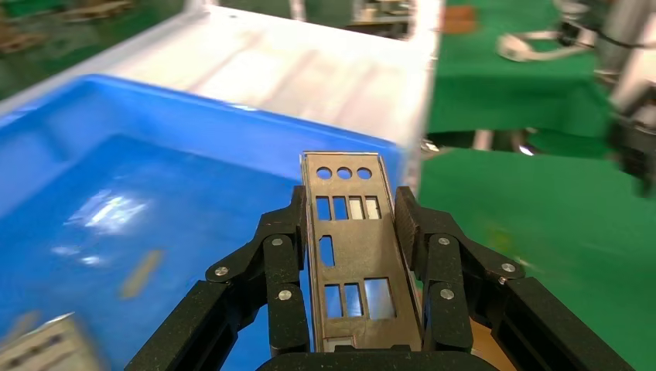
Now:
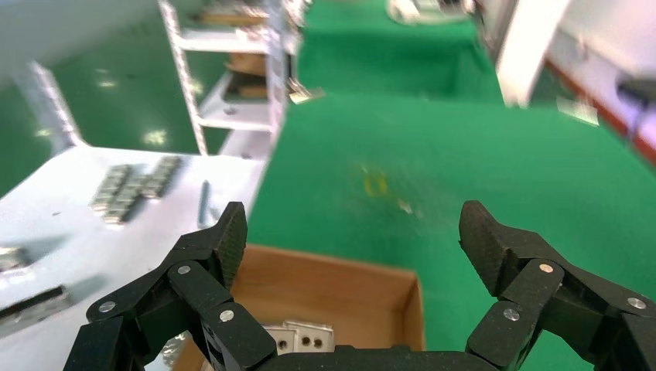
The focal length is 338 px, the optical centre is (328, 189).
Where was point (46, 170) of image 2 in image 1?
hidden
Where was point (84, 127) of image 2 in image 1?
hidden
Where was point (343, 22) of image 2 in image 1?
[457, 63]
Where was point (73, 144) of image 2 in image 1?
hidden
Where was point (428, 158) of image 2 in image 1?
[542, 219]
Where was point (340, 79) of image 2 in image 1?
[450, 111]
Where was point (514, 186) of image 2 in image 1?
[619, 252]
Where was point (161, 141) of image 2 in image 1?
hidden
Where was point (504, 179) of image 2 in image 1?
[610, 244]
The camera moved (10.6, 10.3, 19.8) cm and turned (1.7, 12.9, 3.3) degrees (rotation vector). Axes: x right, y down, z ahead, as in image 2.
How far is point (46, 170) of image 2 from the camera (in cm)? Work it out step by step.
Match in image 1: hidden, so can't triangulate
Depth ≈ 67.0 cm
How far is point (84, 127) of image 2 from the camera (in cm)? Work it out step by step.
Match in image 1: hidden, so can't triangulate
Depth ≈ 202.9 cm
